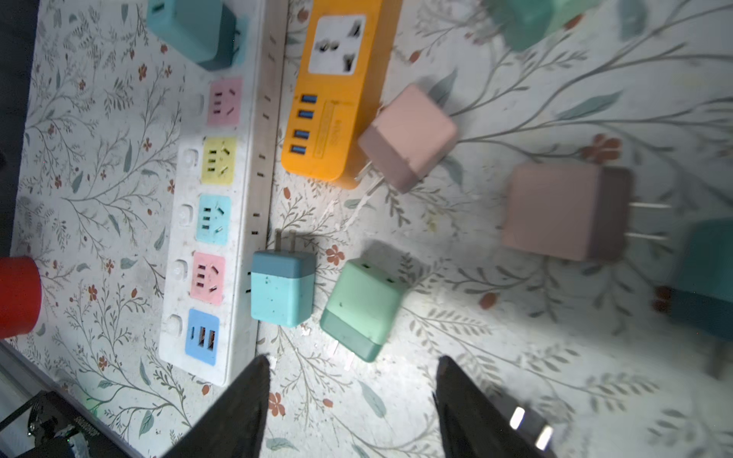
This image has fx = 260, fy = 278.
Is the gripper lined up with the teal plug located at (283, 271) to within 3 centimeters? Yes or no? no
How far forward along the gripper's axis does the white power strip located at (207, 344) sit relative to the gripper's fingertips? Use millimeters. 73 millimeters
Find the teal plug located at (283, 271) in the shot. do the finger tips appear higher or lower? lower
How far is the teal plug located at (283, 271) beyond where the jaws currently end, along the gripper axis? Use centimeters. 8.0 centimeters
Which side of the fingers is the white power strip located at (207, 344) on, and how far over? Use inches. left by 4.4 inches
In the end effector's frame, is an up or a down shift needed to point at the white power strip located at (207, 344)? down
